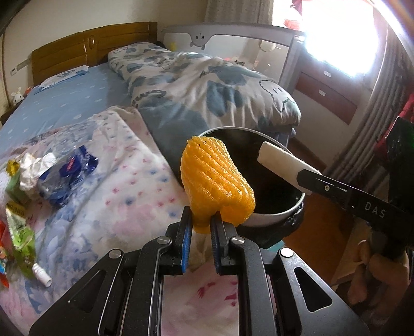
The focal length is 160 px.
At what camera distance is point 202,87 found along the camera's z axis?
1.344ft

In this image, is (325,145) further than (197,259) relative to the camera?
Yes

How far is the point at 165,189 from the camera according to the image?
0.205 m

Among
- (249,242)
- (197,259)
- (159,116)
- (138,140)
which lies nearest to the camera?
(249,242)

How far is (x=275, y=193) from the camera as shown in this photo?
0.273 m

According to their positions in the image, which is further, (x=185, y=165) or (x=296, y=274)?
(x=185, y=165)

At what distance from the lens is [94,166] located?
204mm

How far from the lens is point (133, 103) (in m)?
0.378

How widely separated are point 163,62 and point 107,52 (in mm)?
1279

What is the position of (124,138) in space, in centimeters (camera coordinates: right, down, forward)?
(-13.9, -5.7, 27.1)

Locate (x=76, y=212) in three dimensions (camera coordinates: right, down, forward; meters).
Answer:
(-0.161, 0.057, 0.159)

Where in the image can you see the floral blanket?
[116, 194]

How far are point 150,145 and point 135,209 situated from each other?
16.2 centimetres

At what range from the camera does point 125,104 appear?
1.892 ft

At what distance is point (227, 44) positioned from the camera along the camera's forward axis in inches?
33.65

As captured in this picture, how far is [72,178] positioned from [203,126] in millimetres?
270

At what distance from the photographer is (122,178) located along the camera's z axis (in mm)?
207

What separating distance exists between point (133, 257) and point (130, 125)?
0.325m
